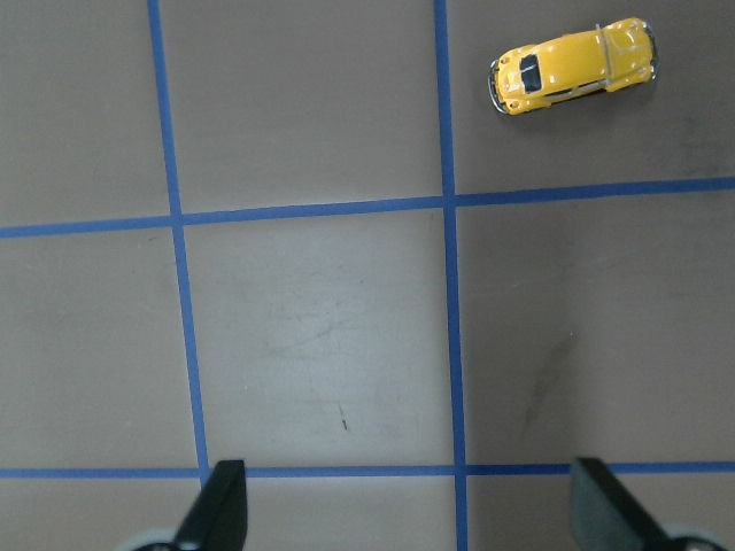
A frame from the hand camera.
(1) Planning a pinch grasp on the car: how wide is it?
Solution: 4.6 centimeters
